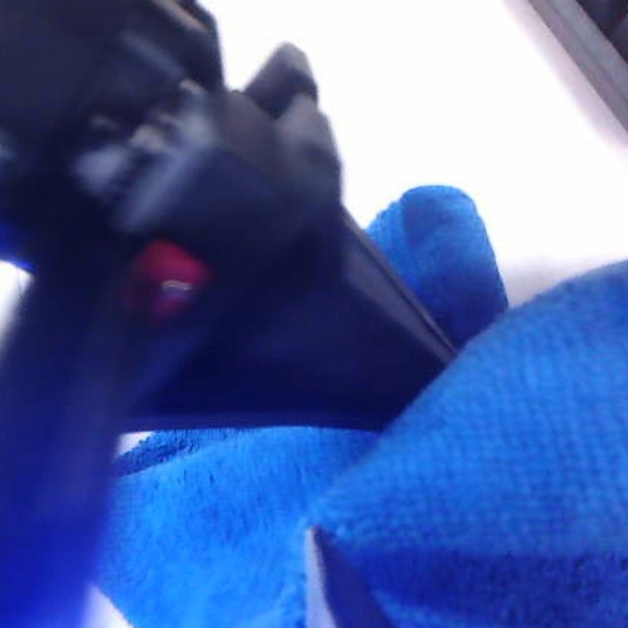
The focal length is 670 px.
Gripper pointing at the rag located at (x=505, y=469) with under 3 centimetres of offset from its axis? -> No
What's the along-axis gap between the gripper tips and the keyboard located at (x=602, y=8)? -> 12 centimetres
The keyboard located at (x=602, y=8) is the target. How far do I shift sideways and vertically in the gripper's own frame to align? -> 10 centimetres to the right and 5 centimetres up
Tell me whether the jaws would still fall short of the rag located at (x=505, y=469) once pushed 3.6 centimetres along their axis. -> No
